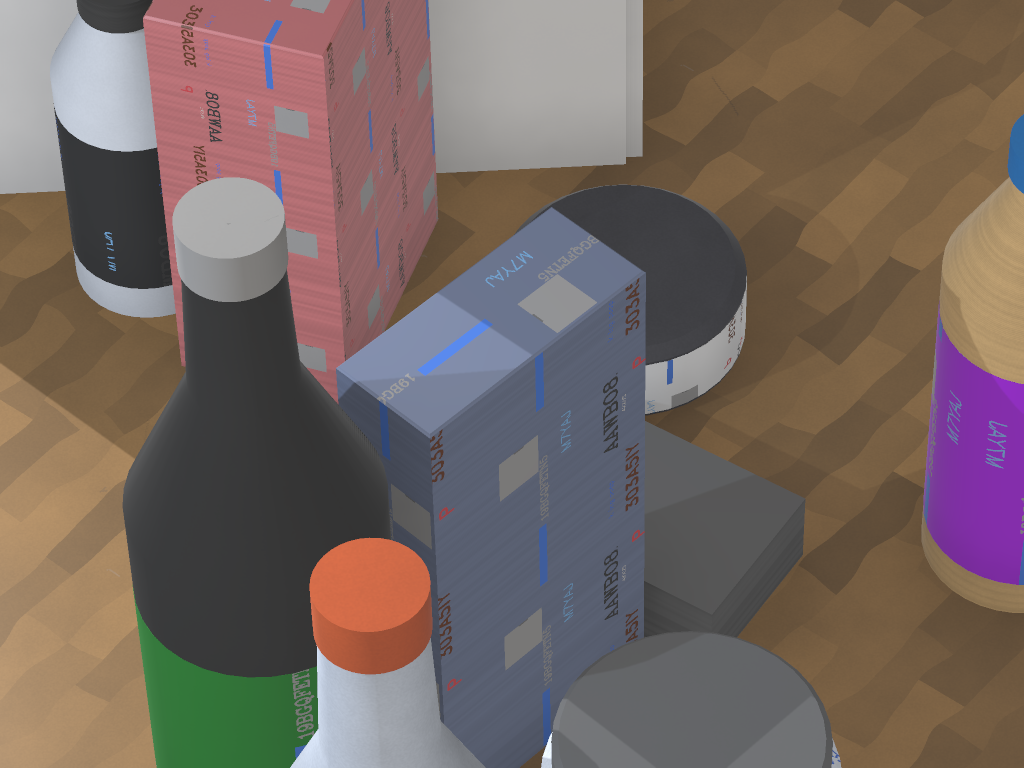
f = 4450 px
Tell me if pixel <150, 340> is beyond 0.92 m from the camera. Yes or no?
yes
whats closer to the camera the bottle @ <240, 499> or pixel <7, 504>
bottle @ <240, 499>
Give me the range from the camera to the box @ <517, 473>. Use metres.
1.33
